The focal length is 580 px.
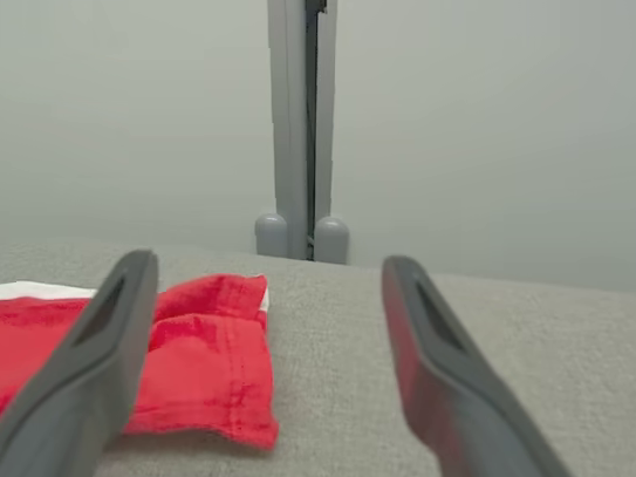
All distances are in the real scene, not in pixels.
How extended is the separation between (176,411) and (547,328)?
208mm

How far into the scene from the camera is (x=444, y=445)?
81 mm

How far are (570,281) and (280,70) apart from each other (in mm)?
392

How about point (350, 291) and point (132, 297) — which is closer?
point (132, 297)

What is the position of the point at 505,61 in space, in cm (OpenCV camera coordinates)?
(17.4, -16.6, 54.7)

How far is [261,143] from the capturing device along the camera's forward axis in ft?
2.072

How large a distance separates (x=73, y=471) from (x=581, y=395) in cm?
26.1

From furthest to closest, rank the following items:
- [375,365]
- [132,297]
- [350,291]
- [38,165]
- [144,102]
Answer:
[38,165] → [144,102] → [350,291] → [375,365] → [132,297]

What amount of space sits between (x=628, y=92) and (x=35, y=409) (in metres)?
0.592

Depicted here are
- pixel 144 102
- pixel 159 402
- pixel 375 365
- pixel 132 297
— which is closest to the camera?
pixel 132 297

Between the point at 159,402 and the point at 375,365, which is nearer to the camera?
the point at 159,402

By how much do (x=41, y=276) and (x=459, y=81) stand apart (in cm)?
41.5

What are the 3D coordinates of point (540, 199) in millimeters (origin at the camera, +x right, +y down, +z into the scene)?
(229, -41, 611)

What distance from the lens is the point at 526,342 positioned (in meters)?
0.309

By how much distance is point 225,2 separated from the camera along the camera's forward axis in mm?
560

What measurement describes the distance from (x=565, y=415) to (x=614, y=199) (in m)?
0.402

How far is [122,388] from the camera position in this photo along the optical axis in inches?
3.22

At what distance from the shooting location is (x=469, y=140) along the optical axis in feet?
1.940

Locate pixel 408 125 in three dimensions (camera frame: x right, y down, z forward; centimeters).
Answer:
(9.1, -11.6, 59.5)

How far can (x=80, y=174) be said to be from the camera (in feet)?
2.266

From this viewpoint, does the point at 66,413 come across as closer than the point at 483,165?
Yes

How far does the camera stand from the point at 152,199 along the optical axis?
2.276ft

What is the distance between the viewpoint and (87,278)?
35.5 cm
